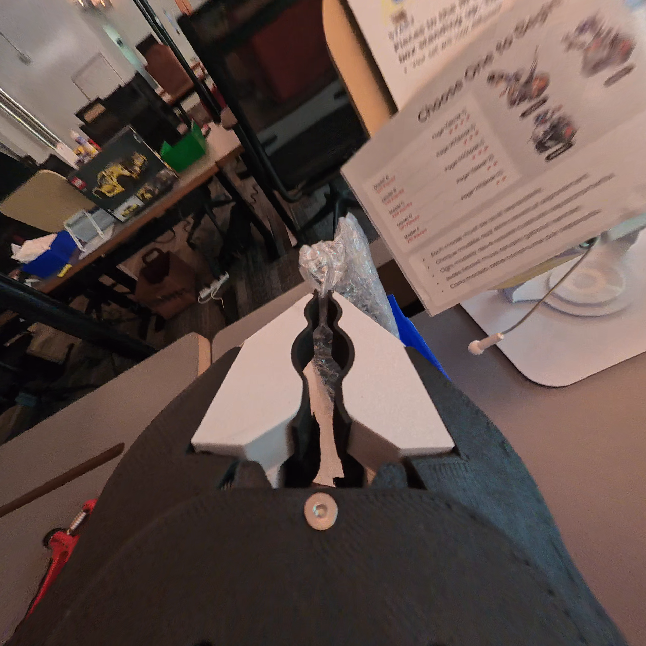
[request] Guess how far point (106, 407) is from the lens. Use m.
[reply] around 0.524 metres
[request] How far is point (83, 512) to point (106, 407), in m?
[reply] around 0.190 metres
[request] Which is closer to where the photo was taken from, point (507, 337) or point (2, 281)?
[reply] point (507, 337)
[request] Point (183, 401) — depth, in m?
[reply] around 0.075 metres
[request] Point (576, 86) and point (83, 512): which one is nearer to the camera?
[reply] point (576, 86)
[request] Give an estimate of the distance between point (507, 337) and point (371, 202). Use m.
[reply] around 0.239 metres
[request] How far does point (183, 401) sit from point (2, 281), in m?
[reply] around 0.680 metres
